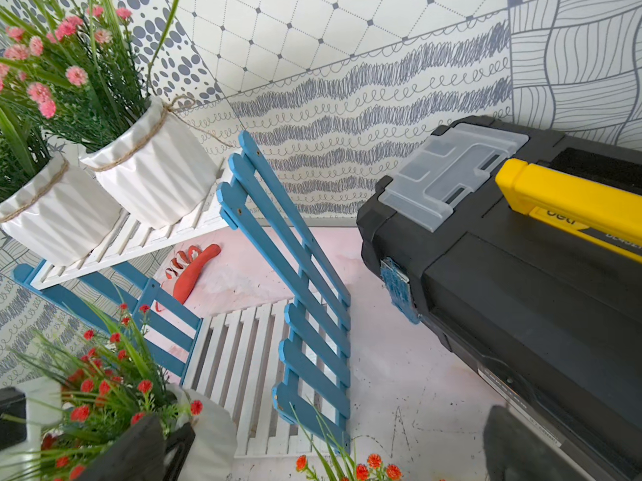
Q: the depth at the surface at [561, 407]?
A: 237 mm.
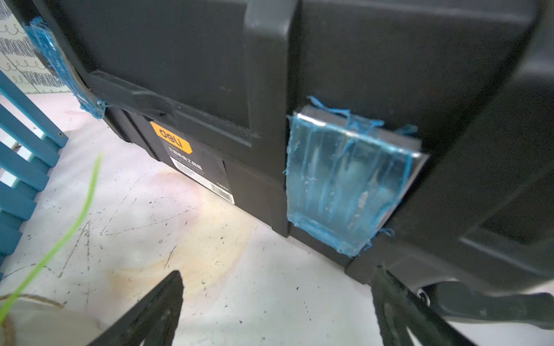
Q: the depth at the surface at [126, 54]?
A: 127 mm.
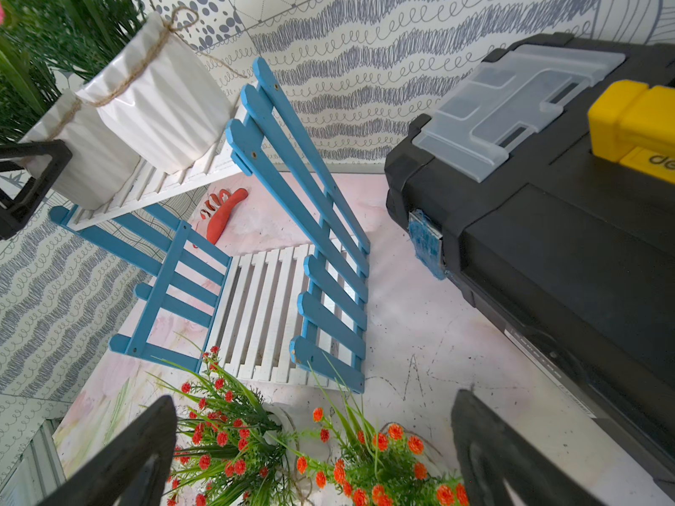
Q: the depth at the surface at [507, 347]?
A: 328 mm.
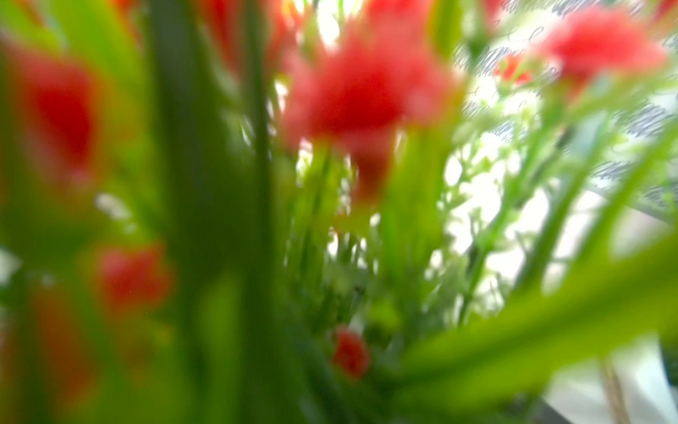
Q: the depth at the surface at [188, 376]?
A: 79 mm.
